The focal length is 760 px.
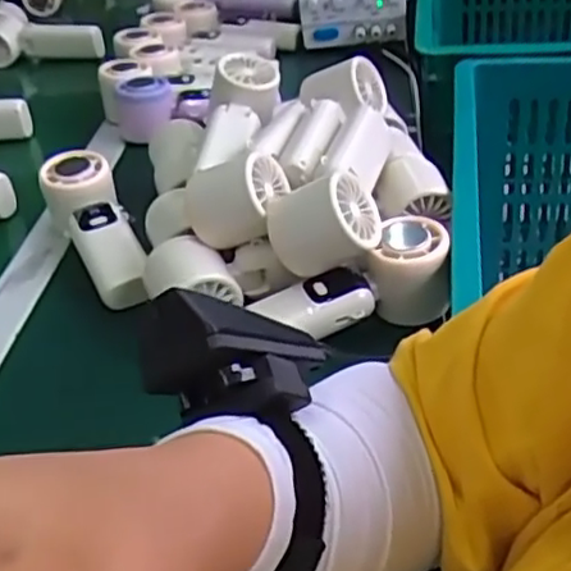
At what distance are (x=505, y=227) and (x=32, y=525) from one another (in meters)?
0.748

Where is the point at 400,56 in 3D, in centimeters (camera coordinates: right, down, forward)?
(13.7, -27.3, 89.7)

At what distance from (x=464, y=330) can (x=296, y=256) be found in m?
0.192

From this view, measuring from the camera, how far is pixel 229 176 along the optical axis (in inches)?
19.82

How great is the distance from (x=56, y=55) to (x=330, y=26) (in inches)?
14.86

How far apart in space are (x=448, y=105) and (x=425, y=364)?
0.511m

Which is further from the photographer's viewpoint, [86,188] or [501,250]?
[501,250]

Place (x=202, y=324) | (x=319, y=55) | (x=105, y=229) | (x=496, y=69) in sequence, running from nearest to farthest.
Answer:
(x=202, y=324) < (x=105, y=229) < (x=496, y=69) < (x=319, y=55)

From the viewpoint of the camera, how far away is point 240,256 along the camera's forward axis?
515 millimetres

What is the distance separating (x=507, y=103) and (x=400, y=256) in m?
0.334

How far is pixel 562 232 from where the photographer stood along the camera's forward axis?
0.817 metres

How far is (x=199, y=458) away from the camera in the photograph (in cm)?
20.6

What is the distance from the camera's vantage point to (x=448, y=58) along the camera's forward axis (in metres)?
0.724

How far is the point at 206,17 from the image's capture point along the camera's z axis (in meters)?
0.937

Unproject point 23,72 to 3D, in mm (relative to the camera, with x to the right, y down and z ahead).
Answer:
(-353, -288, 1037)

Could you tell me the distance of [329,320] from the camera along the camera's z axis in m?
0.480

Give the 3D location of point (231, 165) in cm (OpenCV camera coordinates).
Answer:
(-3.6, -7.9, 50.2)

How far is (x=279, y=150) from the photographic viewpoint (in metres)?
0.536

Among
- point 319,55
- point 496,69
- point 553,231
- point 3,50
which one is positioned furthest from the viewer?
point 3,50

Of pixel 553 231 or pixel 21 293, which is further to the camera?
pixel 553 231

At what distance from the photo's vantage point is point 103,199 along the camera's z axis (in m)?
0.612

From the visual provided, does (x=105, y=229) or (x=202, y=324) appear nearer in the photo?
(x=202, y=324)

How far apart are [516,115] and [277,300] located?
0.383 m
